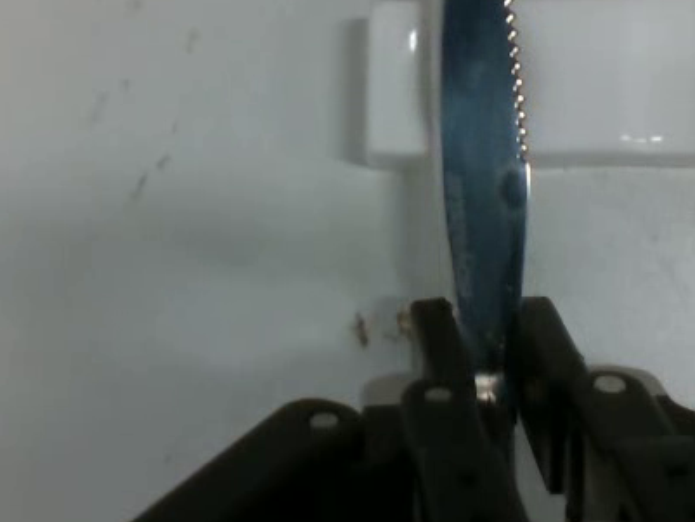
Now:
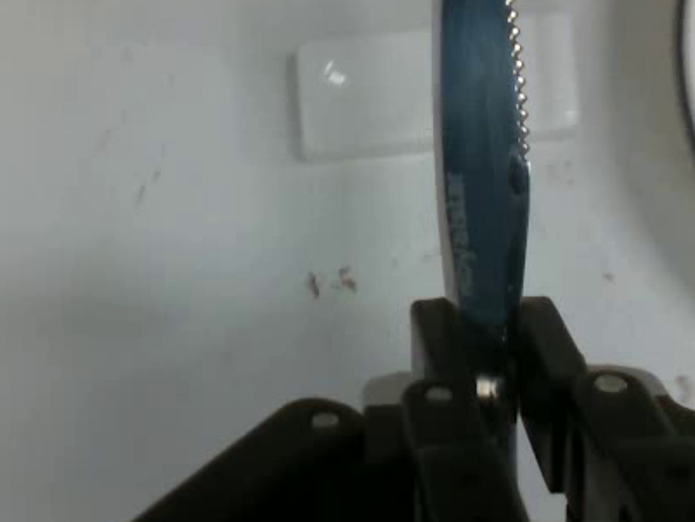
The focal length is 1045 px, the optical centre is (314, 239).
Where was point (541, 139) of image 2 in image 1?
[691, 164]
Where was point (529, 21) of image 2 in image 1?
[691, 2]
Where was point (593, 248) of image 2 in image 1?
out of view
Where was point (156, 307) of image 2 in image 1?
[149, 340]
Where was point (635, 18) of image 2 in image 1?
out of view
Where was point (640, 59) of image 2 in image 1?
out of view
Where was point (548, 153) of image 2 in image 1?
out of view
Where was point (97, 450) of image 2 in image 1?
out of view
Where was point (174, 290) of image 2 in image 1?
[174, 319]
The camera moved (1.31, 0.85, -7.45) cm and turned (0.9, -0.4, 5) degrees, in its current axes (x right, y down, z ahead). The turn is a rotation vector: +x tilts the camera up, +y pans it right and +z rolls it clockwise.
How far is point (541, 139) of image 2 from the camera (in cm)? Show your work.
Match in image 1: (691, 164)
Lens distortion: small
With the camera's turn undone = (691, 164) rotated by (-0.9, 0.4, -5) degrees = (692, 147)
Parallax in x = 692 - 541 = 151 px
Pixels from centre = 692 - 314 = 378 px
Depth = (focal length × move right - pixels from centre × move ahead) / parallax = (1045 × 1.31 - 378 × (-7.45)) / 151 = (1368.95 - (-2816.1)) / 151 = 4185.05 / 151 = 27.7 cm
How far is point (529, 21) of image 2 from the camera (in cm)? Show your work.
Match in image 1: (691, 2)
Lens distortion: small
With the camera's turn undone = (691, 2) rotated by (-0.9, 0.4, -5) degrees = (676, -14)
Parallax in x = 676 - 529 = 147 px
Pixels from centre = 676 - 314 = 362 px
Depth = (focal length × move right - pixels from centre × move ahead) / parallax = (1045 × 1.31 - 362 × (-7.45)) / 147 = (1368.95 - (-2696.9)) / 147 = 4065.85 / 147 = 27.7 cm
